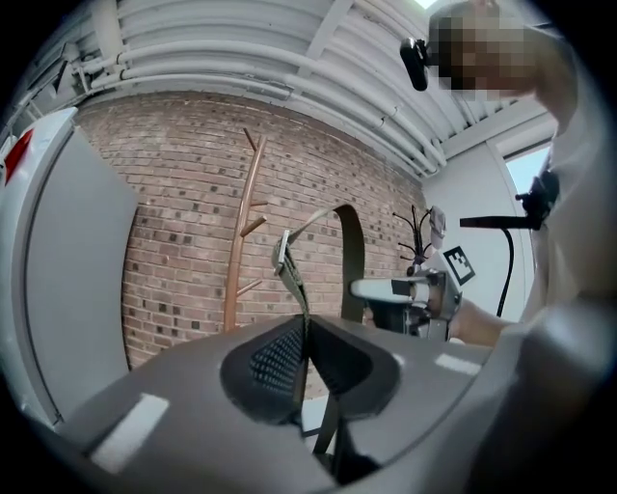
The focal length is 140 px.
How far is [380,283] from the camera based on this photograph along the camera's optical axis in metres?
0.167

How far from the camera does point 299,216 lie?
850 mm

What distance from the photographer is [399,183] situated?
4.587 ft

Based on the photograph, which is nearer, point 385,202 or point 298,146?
point 298,146

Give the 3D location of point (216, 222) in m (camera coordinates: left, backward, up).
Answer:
(0.459, -0.667, 0.122)

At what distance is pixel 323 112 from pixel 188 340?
1.843 meters

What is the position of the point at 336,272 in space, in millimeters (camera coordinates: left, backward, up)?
(-191, -894, -165)

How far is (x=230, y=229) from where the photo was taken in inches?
27.23

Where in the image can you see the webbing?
[295,280]

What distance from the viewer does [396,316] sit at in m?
0.179

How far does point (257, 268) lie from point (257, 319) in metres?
0.265

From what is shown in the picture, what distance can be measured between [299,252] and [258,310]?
1.243 feet

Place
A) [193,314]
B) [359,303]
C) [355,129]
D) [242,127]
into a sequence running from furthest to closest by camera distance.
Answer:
[355,129] > [242,127] > [193,314] > [359,303]

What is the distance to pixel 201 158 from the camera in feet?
2.182

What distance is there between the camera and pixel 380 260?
1065 millimetres

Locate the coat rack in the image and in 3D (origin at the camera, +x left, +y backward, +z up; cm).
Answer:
(240, 242), at (18.8, -39.4, 1.1)

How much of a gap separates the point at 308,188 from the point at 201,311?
3.022ft

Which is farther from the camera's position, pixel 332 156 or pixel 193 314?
pixel 332 156

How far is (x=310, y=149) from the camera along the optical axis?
3.188 ft
